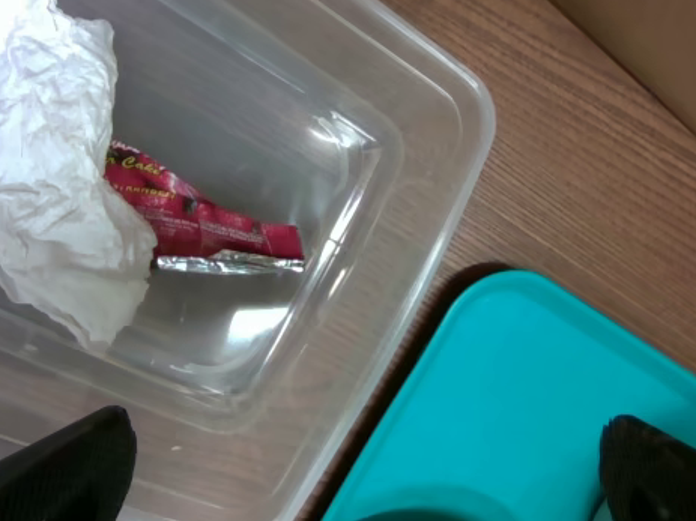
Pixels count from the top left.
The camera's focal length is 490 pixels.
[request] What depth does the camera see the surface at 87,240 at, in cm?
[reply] 20.1cm.
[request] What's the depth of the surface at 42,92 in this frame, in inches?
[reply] 7.5in.
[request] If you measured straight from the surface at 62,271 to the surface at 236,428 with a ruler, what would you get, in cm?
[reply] 12.2cm.
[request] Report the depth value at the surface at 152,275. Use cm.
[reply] 24.7cm.
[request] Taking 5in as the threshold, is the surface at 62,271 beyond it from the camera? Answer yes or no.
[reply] Yes.
